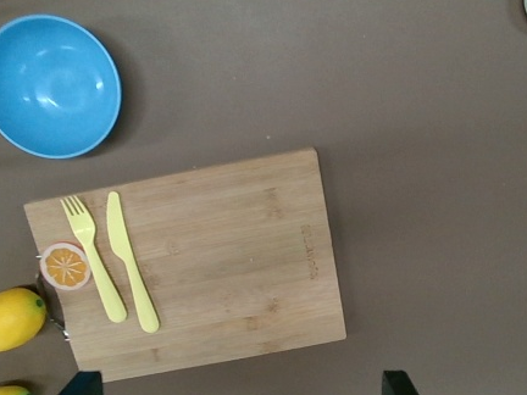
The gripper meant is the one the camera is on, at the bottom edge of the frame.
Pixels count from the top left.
which closer to fingertip, the orange at (65, 267) or the cutting board at (233, 240)
A. the orange
B. the cutting board
B. the cutting board
Horizontal alignment with the blue bowl at (48, 82) requires moving which way, left or right?
A. left
B. right
A. left
Please tell me the depth of the blue bowl at (48, 82) as seen from the camera.
A. 9 inches
B. 19 inches
C. 4 inches
B. 19 inches
How far are you from the yellow knife at (116, 224)? Measure from the fingertips.
A. 34 inches
B. 16 inches
B. 16 inches
How much higher or lower than the tool line is the blue bowl at (48, 82), as seen by the wrist camera?
A. up: 6 inches
B. down: 6 inches
A. up: 6 inches
